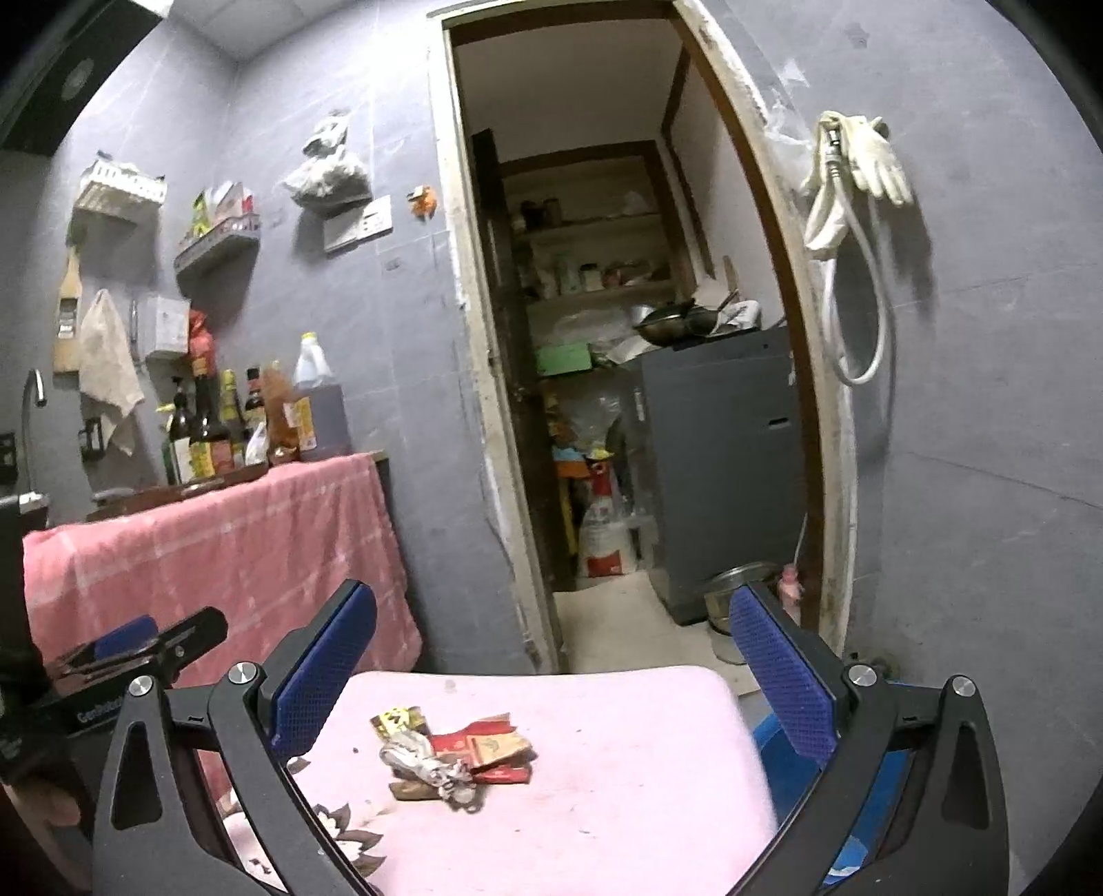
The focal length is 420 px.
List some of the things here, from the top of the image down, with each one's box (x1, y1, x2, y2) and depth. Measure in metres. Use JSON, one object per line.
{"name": "crumpled plastic wrapper", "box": [283, 110, 372, 213], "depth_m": 0.668}
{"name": "white shower hose", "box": [820, 164, 889, 387], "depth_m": 0.623}
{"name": "metal pot", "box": [634, 304, 693, 347], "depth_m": 1.346}
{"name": "gray refrigerator", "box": [617, 327, 806, 624], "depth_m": 1.150}
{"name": "clear plastic jug", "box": [289, 332, 353, 461], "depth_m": 0.663}
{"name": "dark glass bottle", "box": [190, 357, 234, 478], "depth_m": 0.628}
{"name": "dark glass bottle", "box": [243, 367, 266, 441], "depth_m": 0.771}
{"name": "dark glass bottle", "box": [220, 370, 247, 468], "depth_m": 0.734}
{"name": "metal pot", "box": [702, 562, 782, 635], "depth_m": 1.033}
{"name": "blue plastic bin", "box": [753, 713, 909, 885], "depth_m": 0.331}
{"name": "red paper packet", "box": [429, 715, 532, 784], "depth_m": 0.289}
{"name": "crumpled plastic wrapper", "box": [380, 730, 477, 808], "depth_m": 0.267}

